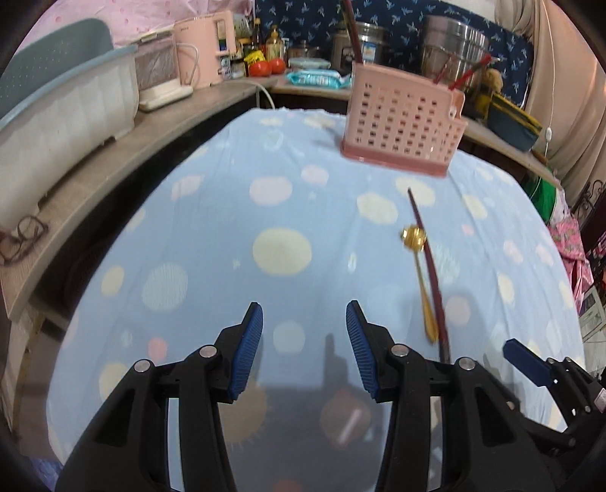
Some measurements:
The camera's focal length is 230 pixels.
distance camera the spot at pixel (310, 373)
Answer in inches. around 5.7 inches
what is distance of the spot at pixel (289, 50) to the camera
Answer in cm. around 81.3 centimeters
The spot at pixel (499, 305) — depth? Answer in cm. around 17.7 centimeters
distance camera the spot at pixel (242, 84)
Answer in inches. around 20.0 inches
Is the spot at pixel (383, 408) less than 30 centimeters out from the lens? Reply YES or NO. YES
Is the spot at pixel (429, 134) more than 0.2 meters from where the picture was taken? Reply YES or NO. YES
